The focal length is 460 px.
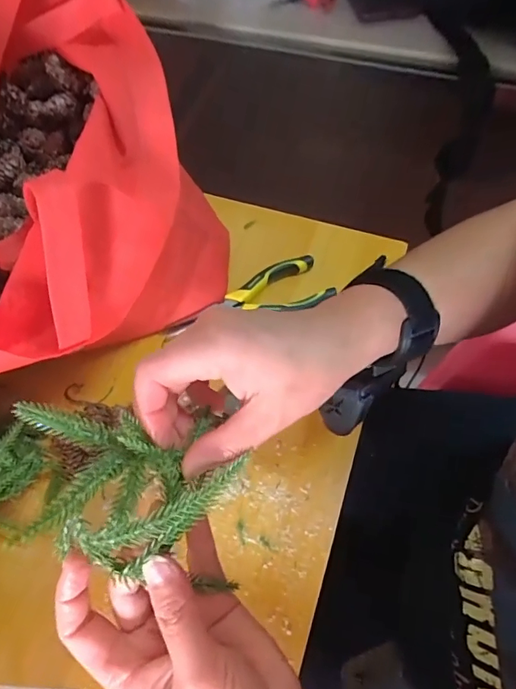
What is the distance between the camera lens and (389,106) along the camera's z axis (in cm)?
66.2

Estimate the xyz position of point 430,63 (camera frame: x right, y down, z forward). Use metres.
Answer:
(0.197, -0.327, 0.572)

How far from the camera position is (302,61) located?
0.588 metres

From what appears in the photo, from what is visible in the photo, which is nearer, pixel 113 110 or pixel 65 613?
pixel 65 613

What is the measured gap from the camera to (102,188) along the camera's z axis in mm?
305

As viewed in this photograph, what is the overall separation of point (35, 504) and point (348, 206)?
853mm

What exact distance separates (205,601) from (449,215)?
676 millimetres

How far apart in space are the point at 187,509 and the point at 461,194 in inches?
25.63

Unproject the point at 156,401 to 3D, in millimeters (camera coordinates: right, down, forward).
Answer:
(-49, 28, 213)

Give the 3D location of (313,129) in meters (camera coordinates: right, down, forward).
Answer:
(0.082, -0.336, 0.746)

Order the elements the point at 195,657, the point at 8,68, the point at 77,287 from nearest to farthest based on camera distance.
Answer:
the point at 195,657, the point at 77,287, the point at 8,68

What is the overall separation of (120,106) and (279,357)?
267mm

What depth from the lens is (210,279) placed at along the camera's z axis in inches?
16.58

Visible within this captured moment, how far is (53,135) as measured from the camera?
417 millimetres

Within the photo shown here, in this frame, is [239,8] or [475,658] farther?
[239,8]

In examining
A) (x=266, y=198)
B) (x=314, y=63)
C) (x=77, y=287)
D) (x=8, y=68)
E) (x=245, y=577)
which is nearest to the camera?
(x=77, y=287)

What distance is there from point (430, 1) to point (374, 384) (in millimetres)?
557

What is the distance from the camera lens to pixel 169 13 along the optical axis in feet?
2.001

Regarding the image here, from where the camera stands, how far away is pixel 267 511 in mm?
354

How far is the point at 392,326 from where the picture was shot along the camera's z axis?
0.257m

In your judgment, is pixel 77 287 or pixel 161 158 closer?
pixel 77 287

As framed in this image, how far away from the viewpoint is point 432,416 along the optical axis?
468mm

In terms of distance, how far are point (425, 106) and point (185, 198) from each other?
43.3 cm
